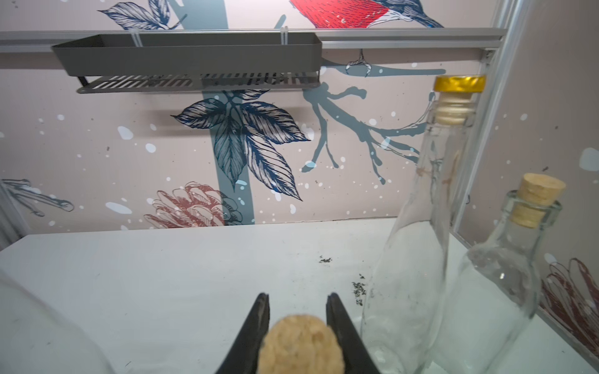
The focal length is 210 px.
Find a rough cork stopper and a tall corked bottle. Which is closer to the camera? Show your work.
Rough cork stopper: at (300, 348), depth: about 6.6 cm
Tall corked bottle: at (491, 303), depth: about 18.2 cm
Comparison: 6.6 < 18.2
Closer: rough cork stopper
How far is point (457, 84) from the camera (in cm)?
13.5
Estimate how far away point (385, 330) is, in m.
0.223
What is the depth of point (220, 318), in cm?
35.3
